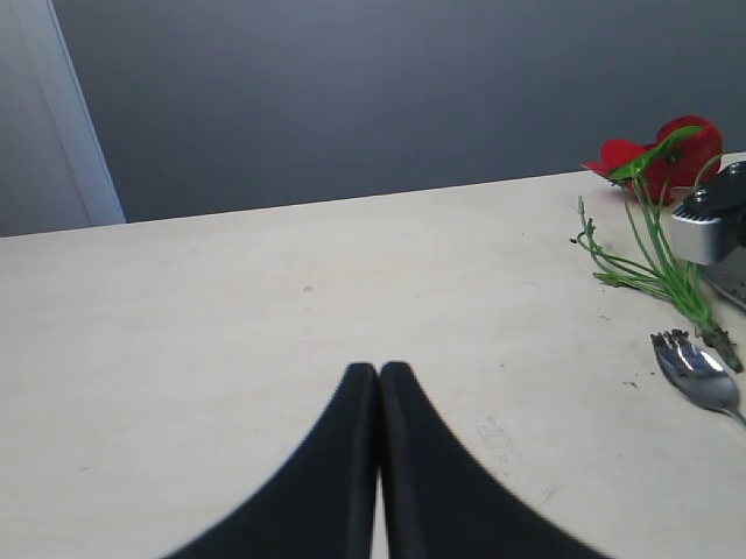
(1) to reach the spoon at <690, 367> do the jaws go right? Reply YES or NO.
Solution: YES.
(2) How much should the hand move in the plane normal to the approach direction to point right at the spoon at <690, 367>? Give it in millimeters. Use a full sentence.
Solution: In gripper coordinates, pointing the fingers straight at the spoon at <690, 367> calls for a shift of 212 mm right and 135 mm down.
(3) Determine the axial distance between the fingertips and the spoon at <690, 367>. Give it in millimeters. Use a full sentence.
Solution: For the fingertips to be even with the spoon at <690, 367>, the arm must advance 235 mm.
